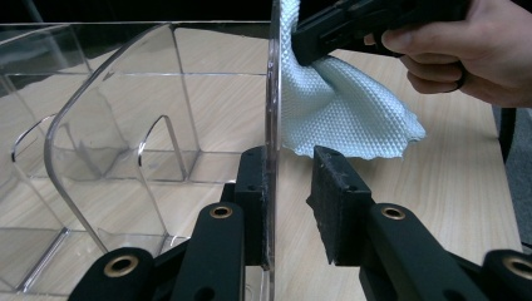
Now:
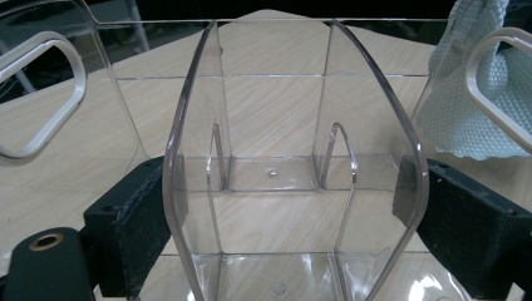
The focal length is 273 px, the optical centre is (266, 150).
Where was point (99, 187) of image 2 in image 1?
out of view
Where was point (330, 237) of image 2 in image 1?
hidden
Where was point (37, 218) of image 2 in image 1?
out of view
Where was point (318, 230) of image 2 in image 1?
hidden
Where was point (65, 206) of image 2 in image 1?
out of view
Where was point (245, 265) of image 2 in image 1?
out of view
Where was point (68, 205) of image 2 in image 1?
out of view
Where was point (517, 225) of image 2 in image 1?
on the gripper
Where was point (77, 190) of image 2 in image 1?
out of view
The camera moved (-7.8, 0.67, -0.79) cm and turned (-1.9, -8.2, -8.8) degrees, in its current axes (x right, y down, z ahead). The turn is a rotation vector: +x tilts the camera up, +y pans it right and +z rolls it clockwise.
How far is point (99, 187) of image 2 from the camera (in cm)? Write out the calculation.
Match in image 1: out of view, so can't triangulate
Depth ~ 23.1 cm
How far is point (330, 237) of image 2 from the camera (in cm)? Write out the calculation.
Match in image 1: hidden, so can't triangulate
Depth ~ 19.6 cm
